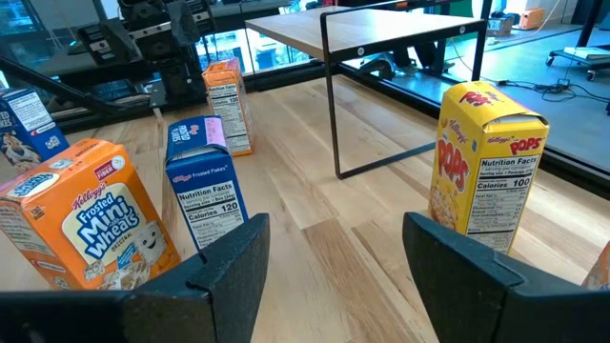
the blue cereal box at pixel (x=200, y=171) distance (gripper tips): 4.8 in
